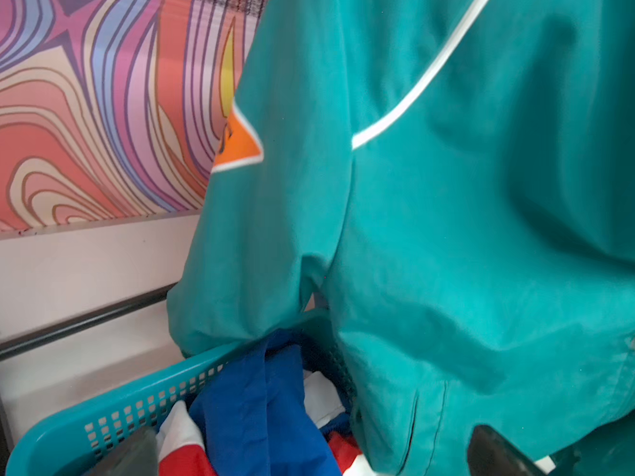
<question>Estimate the sideways and vertical offset of the teal cloth near (471,196) from the gripper's line of sight.
Options: 9 cm right / 4 cm up | 9 cm left / 4 cm up | 9 cm left / 4 cm down | 9 cm right / 4 cm down</question>
<answer>9 cm right / 4 cm up</answer>
<question>How far to the side of the end effector does the teal basket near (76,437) lie?
Options: 22 cm right | 22 cm left</question>
<answer>22 cm left</answer>
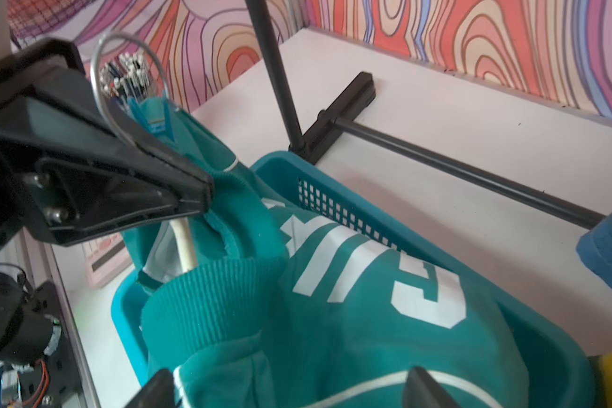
<question>How far to the side of the end effector does the blue basket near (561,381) lie?
Options: 18 cm left | 18 cm right</question>
<answer>18 cm right</answer>
